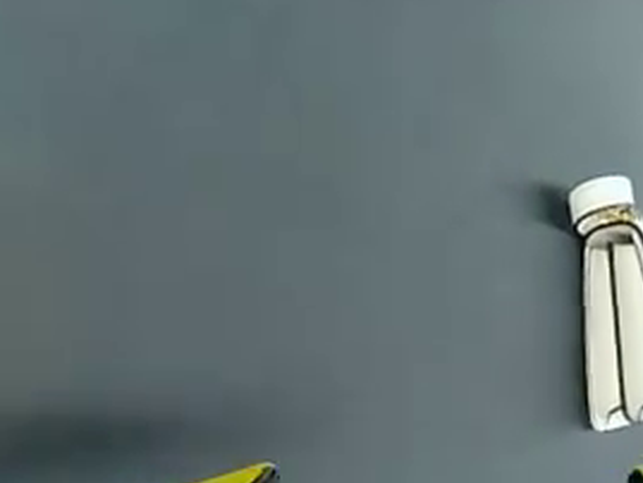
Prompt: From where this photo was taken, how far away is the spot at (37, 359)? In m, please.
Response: around 0.174 meters

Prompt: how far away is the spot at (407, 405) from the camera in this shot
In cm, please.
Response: around 23.4 centimeters

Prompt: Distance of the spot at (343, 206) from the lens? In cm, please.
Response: around 24.0 centimeters

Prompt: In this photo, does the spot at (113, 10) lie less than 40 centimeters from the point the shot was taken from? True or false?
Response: true

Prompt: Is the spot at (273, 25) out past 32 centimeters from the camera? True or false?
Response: false

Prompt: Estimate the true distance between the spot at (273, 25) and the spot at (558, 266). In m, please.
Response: around 0.223 meters

